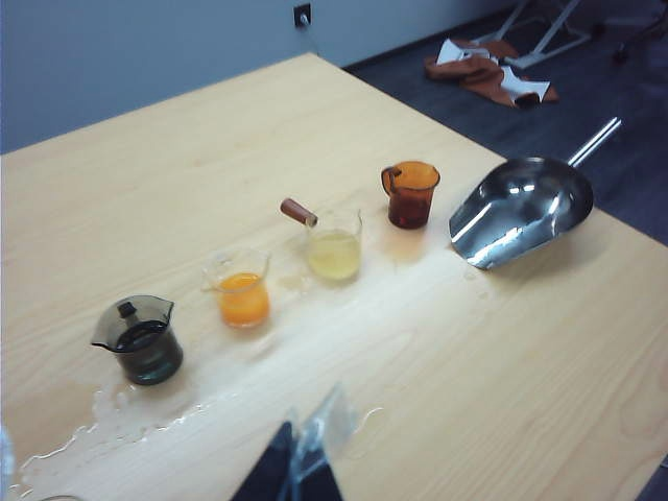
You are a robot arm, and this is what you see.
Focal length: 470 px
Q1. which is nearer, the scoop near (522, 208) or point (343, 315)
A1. point (343, 315)

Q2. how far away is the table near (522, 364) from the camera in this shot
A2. I'd estimate 17.4 in.

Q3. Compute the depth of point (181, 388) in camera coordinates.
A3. Approximately 16.6 in.

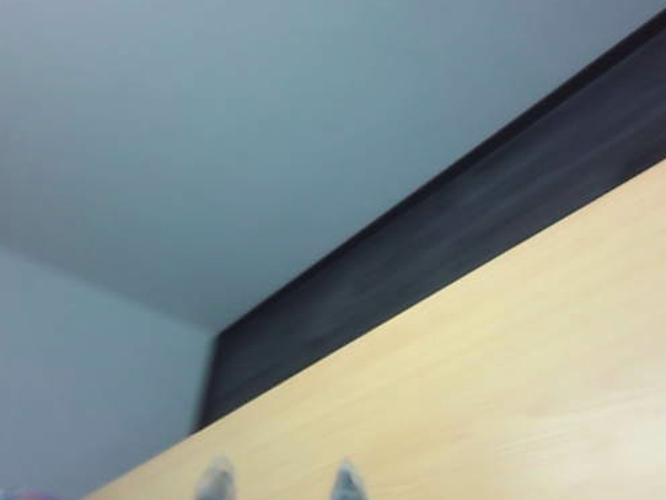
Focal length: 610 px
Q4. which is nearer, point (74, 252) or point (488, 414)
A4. point (488, 414)

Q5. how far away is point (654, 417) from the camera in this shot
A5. I'd estimate 19.1 in.

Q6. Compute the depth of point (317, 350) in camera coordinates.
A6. Approximately 91.8 in.

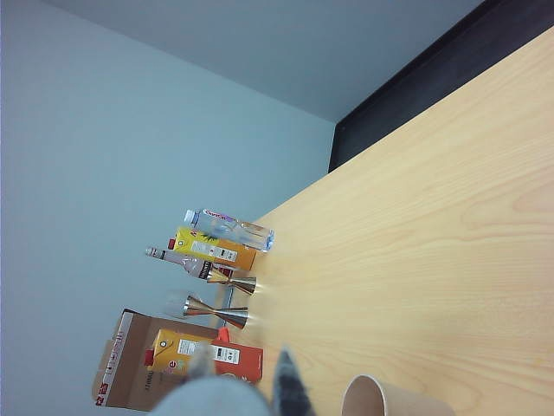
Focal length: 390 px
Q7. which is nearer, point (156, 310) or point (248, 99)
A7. point (156, 310)

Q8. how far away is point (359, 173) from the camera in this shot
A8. I'd estimate 28.2 in.

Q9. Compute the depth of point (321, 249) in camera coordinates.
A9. Approximately 30.2 in.

